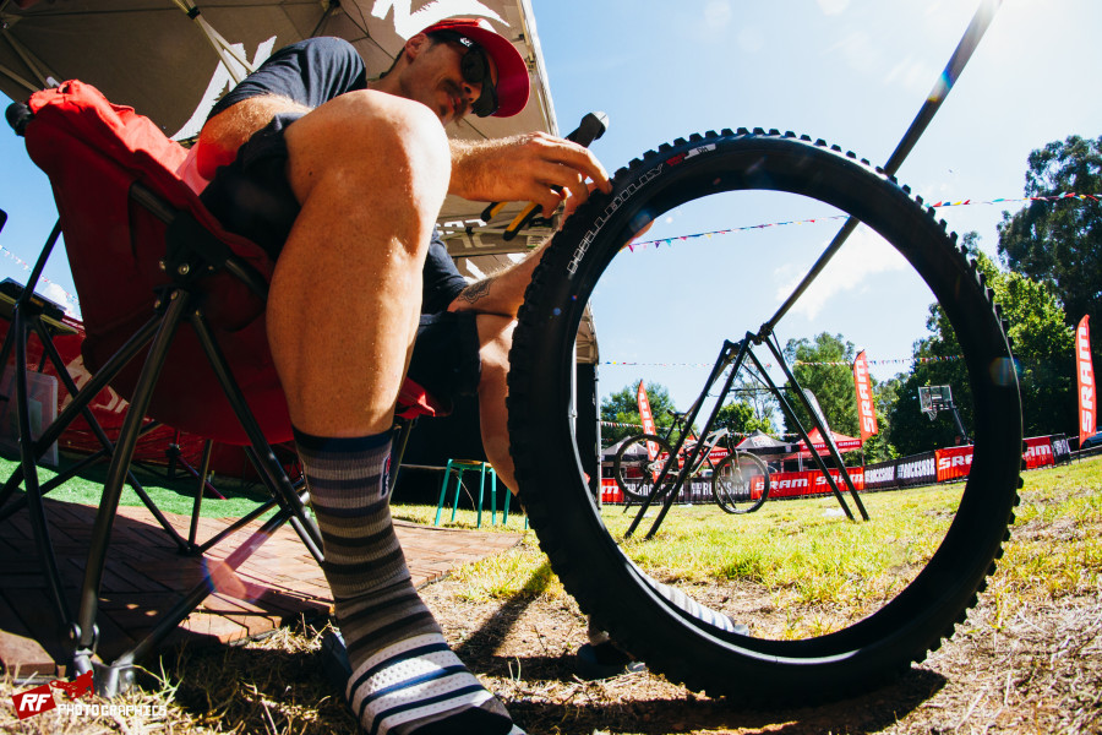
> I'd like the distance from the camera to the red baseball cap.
Around 119.8 cm.
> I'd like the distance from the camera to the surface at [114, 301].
Around 74.0 cm.
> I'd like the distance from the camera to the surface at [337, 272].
Around 61.0 cm.
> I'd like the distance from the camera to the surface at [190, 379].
Around 79.3 cm.
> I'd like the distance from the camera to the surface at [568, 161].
Around 73.4 cm.
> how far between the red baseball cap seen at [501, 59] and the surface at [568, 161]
About 60.2 cm, straight-line.
